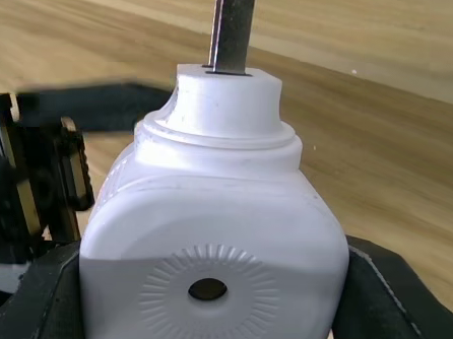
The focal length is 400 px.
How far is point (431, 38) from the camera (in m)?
0.213
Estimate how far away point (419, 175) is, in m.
0.209
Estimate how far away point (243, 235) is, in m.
0.076
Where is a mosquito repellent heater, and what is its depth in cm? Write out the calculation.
Position in the image: (211, 279)
Edge pixels: (117, 159), (347, 244)
Size in the image = √((347 - 117)² + (244 - 159)²) = 245 px
True size ≈ 5.2 cm
Distance = focal length · true size / size in the image = 400 · 5.2 / 245 = 8.5 cm
